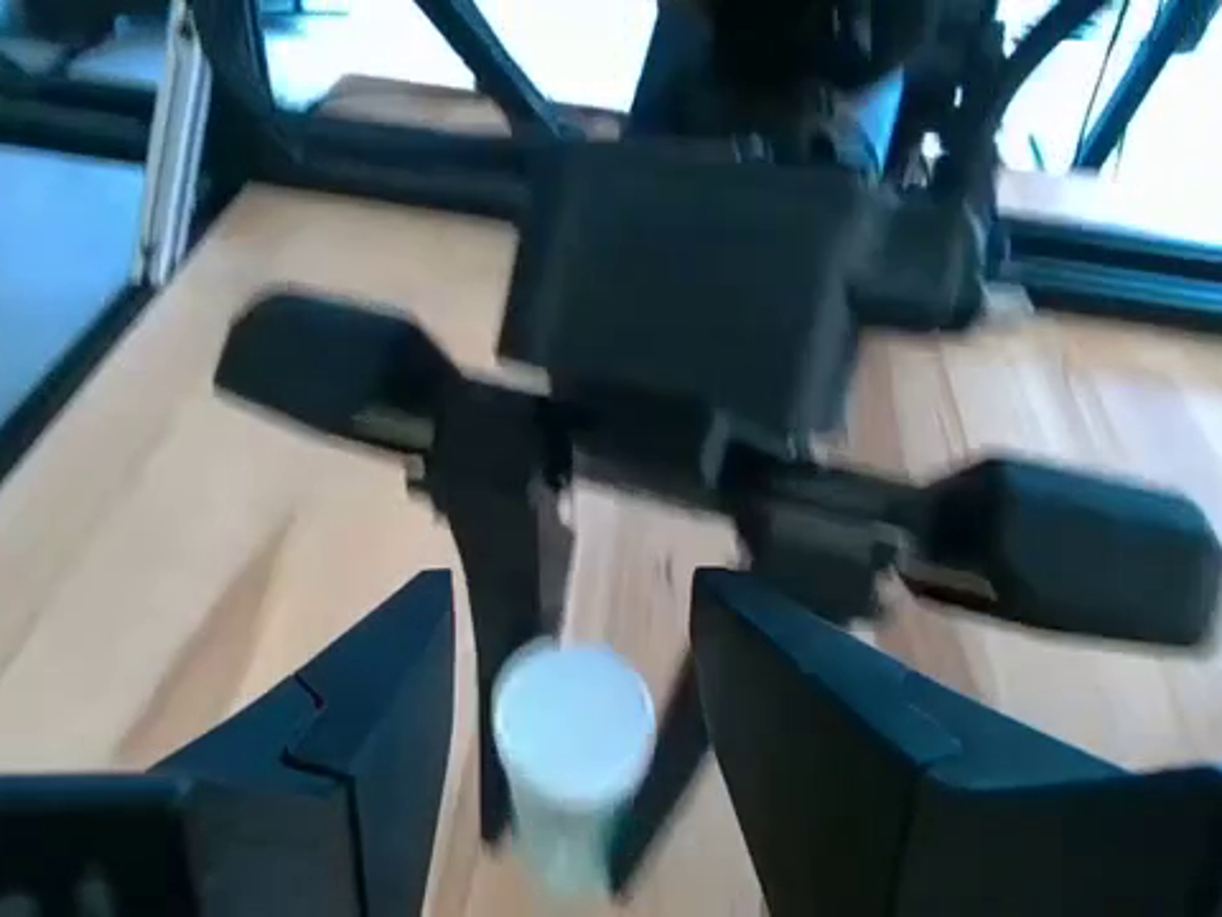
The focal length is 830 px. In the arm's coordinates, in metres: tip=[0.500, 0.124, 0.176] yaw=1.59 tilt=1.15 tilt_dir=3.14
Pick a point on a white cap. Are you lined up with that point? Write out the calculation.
White cap: pixel (574, 704)
Where the gripper would land if lowered vertically: (570, 693)
Offset right in the picture ~ 0.000 m
Offset up in the picture ~ -0.002 m
Picture right, in the arm's axes = (cos(yaw), sin(yaw)) = (cos(1.59), sin(1.59)) = (-0.019, 1.000)
Picture up, in the arm's axes = (-sin(yaw), cos(yaw)) = (-1.000, -0.019)
Move = offset right * picture right + offset up * picture up = 0.000 * (-0.019, 1.000) + (-0.002) * (-1.000, -0.019) = (0.002, 0.000) m
Target = tip + move = (0.500, 0.124) + (0.002, 0.000) = (0.502, 0.124) m
Distance to move = sqrt(0.002**2 + 0.000**2) = 0.002 m
Lined up (within 0.02 m)? 0.002 < 0.02, so yes
